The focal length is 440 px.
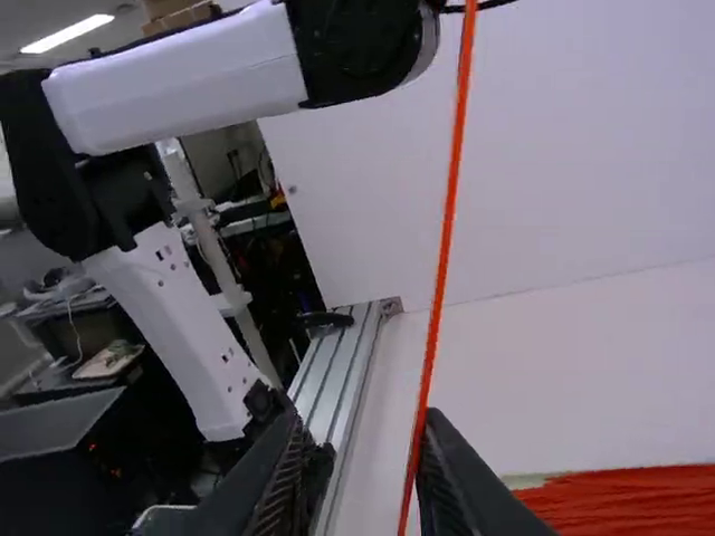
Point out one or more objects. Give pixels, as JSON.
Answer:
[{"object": "strap", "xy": [442, 257]}]

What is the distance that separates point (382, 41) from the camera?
204 millimetres

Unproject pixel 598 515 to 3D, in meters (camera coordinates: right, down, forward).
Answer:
(0.227, 0.229, 0.410)

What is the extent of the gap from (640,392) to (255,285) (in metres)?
1.640

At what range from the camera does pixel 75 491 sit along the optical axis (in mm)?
1102

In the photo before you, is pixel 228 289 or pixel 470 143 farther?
pixel 228 289

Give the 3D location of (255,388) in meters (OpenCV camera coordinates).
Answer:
(-0.095, 0.106, 0.403)

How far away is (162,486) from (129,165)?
1.319m

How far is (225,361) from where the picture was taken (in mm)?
386

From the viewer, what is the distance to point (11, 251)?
2.167 meters

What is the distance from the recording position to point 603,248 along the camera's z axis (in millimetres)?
761

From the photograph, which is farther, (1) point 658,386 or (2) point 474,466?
(1) point 658,386

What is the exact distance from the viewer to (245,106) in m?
0.244

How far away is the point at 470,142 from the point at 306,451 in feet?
1.764

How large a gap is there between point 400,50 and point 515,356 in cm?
55.5

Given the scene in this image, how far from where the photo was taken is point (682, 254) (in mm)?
743

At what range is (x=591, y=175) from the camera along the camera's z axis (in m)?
0.715

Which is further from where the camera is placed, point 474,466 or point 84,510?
point 84,510
